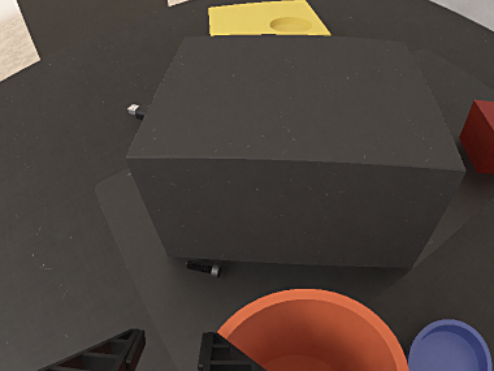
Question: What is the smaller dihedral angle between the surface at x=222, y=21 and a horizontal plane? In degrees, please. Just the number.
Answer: 0

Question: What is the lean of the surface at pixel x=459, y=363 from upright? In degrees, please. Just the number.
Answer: 90

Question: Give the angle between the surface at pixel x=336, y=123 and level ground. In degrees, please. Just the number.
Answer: 0

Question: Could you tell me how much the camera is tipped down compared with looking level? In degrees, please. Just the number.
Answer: 48

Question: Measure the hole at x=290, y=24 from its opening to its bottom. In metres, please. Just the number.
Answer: 0.009

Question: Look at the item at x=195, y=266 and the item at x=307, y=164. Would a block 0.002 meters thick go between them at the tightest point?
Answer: yep

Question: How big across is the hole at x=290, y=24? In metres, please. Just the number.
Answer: 0.049

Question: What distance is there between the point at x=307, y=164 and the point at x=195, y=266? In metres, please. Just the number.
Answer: 0.107

